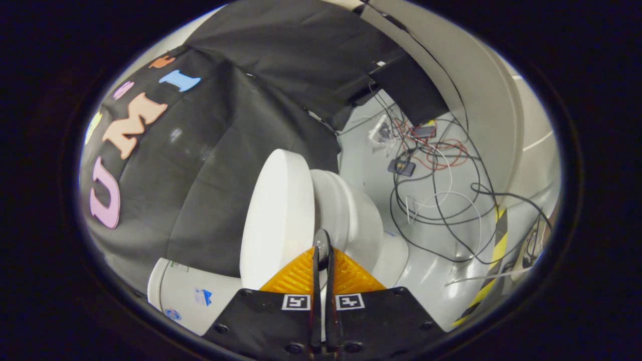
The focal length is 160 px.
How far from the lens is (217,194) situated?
0.582 metres

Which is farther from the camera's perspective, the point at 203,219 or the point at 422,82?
the point at 203,219

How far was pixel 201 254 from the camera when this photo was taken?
1.526 feet

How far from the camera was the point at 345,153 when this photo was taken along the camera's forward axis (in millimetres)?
990

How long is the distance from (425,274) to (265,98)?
118.4 cm

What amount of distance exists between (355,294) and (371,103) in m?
1.135

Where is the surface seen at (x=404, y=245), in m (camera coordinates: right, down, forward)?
(0.229, 0.194, 0.406)

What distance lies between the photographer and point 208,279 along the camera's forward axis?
29.9cm

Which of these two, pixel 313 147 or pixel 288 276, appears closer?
pixel 288 276

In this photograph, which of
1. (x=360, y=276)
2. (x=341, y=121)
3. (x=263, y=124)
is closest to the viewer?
(x=360, y=276)

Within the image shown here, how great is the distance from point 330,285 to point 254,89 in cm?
108.6

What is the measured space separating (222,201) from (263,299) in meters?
0.662

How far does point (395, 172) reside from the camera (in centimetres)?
59.7

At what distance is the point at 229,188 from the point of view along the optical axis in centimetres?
62.2

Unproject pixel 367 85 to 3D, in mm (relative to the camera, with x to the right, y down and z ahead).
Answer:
(281, -771, 864)

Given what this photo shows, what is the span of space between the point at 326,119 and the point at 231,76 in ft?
2.548

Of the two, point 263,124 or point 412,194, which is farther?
point 263,124

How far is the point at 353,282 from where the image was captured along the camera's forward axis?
0.087 m

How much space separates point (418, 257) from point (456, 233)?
0.140 m

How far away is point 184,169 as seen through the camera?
497mm

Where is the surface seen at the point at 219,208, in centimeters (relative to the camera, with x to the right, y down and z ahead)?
(-43.3, 10.0, 57.6)

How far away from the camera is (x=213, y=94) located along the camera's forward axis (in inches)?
24.08

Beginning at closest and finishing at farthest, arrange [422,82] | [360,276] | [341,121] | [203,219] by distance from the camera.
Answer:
[360,276]
[422,82]
[203,219]
[341,121]
